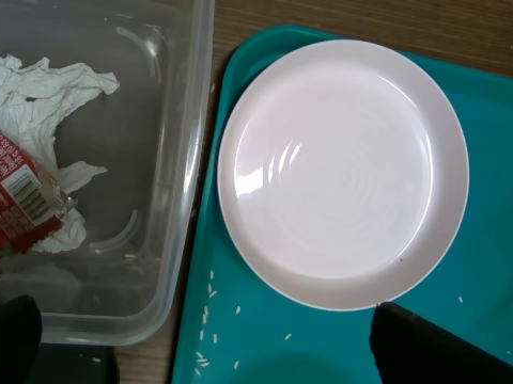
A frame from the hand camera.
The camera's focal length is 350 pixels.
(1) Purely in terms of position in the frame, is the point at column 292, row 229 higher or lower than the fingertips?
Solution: Higher
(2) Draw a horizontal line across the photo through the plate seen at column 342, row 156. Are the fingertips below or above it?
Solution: Below
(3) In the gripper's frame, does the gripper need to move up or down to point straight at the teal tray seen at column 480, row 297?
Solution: Down
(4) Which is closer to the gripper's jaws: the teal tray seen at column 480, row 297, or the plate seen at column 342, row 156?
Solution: The plate
